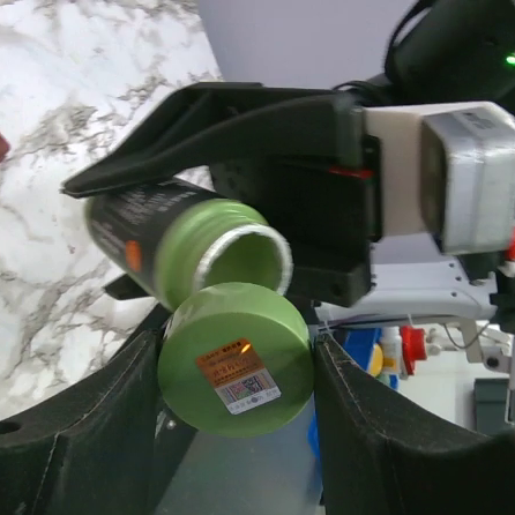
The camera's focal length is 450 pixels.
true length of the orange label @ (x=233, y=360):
17 mm.
